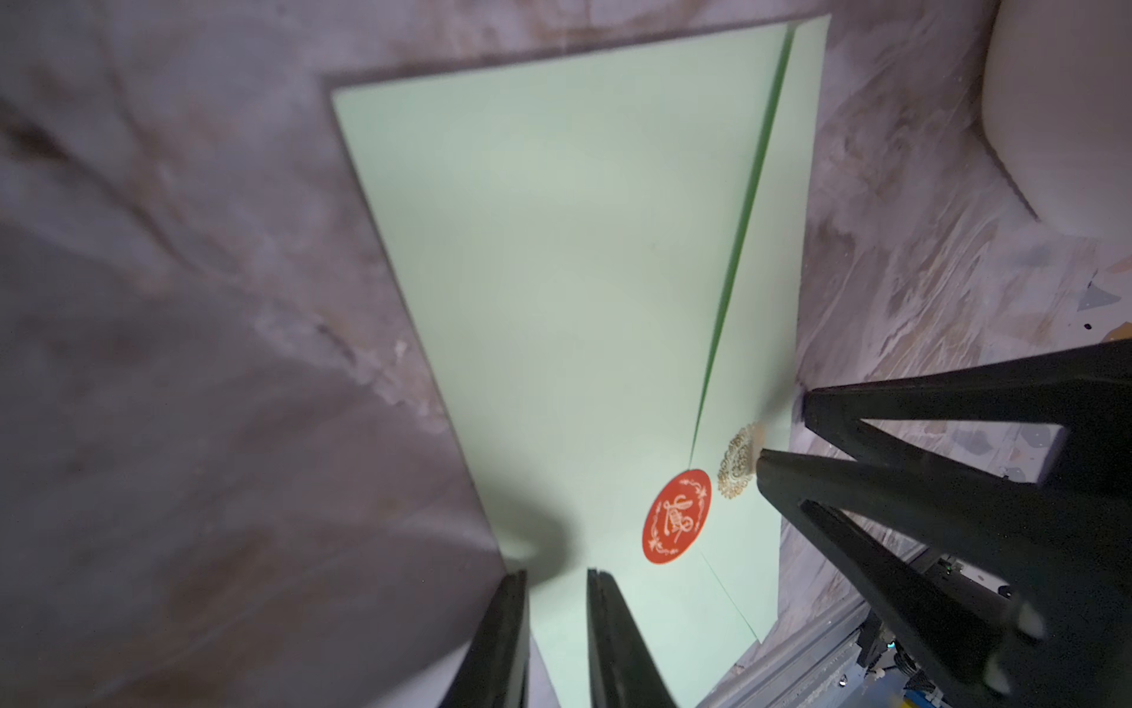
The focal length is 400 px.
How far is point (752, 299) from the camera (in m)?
0.11
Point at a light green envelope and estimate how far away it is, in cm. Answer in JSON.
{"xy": [556, 180], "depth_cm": 7.1}
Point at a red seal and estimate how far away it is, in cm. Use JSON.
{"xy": [678, 512], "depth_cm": 12.2}
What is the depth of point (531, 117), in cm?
6.5
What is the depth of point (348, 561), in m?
0.07
